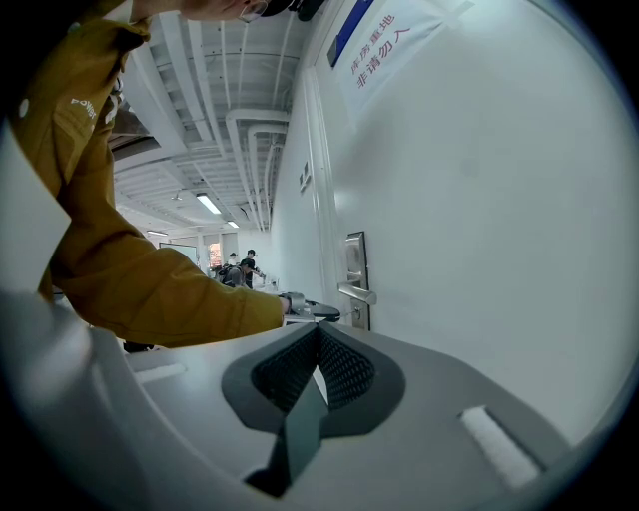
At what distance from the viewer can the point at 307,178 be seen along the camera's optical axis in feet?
2.098

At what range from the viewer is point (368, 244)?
0.320m

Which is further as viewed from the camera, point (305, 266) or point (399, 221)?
point (305, 266)

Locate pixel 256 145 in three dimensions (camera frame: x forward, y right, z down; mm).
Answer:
(1228, -624, -1047)

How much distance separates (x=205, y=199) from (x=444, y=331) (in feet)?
10.511

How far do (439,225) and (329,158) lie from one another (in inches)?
15.92

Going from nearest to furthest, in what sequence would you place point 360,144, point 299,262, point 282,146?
point 360,144, point 299,262, point 282,146

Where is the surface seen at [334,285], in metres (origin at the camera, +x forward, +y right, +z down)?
(0.481, 0.048, 0.108)

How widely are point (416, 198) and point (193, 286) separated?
1.208 ft

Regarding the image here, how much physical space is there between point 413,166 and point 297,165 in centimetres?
80.4

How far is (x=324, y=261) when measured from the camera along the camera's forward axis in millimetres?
515

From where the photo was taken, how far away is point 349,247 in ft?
1.239

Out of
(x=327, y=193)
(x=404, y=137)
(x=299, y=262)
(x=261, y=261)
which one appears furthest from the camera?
(x=261, y=261)

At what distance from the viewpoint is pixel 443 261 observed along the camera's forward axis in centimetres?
16.8

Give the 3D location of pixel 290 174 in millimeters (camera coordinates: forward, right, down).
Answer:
(1053, -227, -591)

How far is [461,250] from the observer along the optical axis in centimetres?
14.3

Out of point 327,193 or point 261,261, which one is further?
point 261,261

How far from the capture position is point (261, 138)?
3.949 feet

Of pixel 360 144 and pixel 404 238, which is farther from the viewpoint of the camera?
pixel 360 144

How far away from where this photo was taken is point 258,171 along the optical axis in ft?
5.792

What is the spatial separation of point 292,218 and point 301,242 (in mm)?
287

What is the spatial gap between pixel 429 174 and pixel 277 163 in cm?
195.4

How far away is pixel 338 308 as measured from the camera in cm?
47.3
